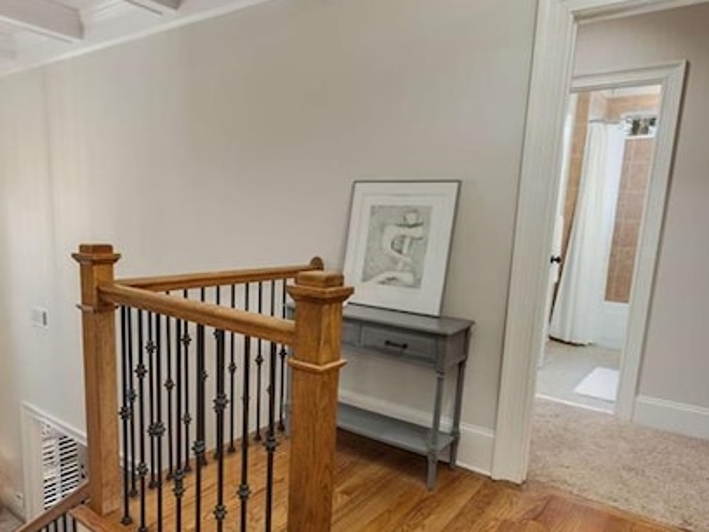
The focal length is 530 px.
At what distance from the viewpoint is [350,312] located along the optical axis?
2.61 metres

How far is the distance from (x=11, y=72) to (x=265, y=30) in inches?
118

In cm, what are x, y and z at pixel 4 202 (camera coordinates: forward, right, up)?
(482, -345, 63)

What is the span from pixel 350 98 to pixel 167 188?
5.17 ft

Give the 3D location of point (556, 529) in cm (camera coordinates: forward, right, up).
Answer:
(220, 81, -107)

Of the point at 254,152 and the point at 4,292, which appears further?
the point at 4,292

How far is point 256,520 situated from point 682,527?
1.74 meters

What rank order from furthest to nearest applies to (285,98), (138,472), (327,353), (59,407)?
1. (59,407)
2. (285,98)
3. (138,472)
4. (327,353)

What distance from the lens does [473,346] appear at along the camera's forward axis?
2560mm

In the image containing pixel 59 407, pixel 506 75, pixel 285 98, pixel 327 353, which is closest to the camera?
pixel 327 353

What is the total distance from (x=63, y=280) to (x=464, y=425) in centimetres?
365

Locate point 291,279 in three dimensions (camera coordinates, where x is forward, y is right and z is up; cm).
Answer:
(285, -35, -7)

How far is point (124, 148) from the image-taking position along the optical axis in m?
3.86

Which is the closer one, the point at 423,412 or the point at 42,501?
the point at 423,412

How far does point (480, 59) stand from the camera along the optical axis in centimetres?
249

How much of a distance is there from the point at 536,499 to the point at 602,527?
10.4 inches

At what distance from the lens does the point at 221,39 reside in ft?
10.8

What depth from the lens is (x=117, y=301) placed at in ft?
6.15

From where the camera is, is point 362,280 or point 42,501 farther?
point 42,501

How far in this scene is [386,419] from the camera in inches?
106

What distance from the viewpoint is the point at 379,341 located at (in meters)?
2.50

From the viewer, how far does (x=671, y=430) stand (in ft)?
11.0

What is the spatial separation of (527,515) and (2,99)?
212 inches
